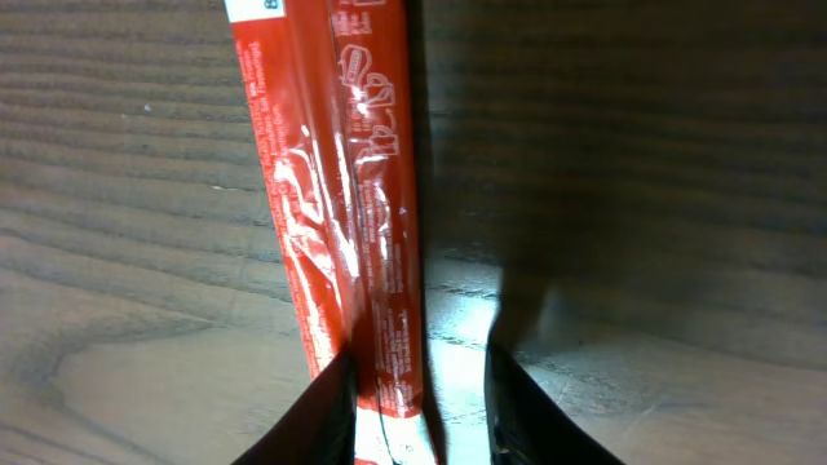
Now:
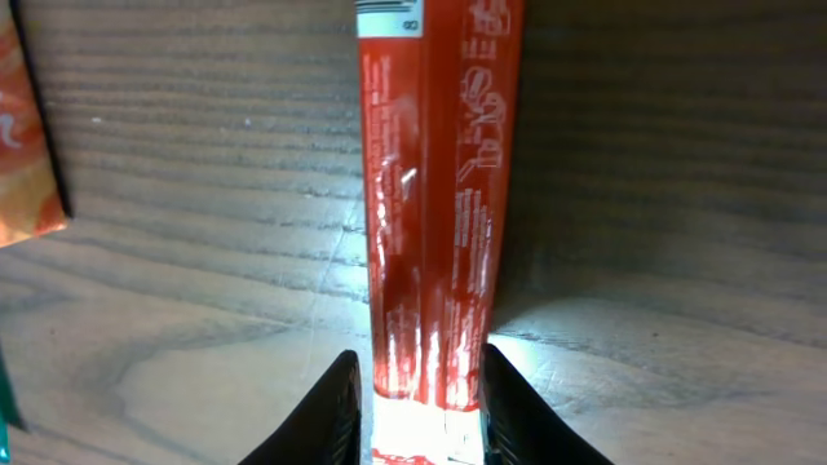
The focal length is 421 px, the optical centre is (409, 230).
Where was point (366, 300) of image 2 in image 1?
[285, 298]
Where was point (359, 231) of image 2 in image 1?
[270, 226]
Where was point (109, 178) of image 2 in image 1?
[16, 166]
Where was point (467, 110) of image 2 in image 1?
[349, 94]
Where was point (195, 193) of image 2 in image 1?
[104, 183]
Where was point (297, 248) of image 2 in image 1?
[211, 243]
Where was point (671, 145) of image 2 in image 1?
[588, 138]
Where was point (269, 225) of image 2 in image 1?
[181, 218]
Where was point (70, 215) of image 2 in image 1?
out of view
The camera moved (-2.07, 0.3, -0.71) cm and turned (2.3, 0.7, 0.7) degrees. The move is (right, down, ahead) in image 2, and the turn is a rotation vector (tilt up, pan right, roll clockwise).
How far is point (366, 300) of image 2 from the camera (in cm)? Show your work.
Match in image 1: (285, 298)
Lens distortion: small
With the camera's turn undone = (285, 298) rotated by (-2.3, -0.7, -0.7) degrees = (279, 317)
Disparity in x = 279 - 366 = -87 px
Pixels from centre = 279 - 409 = -130 px
Depth = (focal length * move right - pixels from centre * move ahead) / disparity = (421 * (-2.07) - (-130) * (-0.71)) / (-87) = (-871.47 - 92.3) / (-87) = -963.77 / (-87) = 11.1 cm
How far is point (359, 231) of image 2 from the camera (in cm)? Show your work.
Match in image 1: (270, 226)
Lens distortion: small
With the camera's turn undone = (270, 226) rotated by (-2.3, -0.7, -0.7) degrees = (264, 245)
Disparity in x = 264 - 359 = -95 px
Pixels from centre = 264 - 409 = -145 px
Depth = (focal length * move right - pixels from centre * move ahead) / disparity = (421 * (-2.07) - (-145) * (-0.71)) / (-95) = (-871.47 - 102.95) / (-95) = -974.42 / (-95) = 10.3 cm
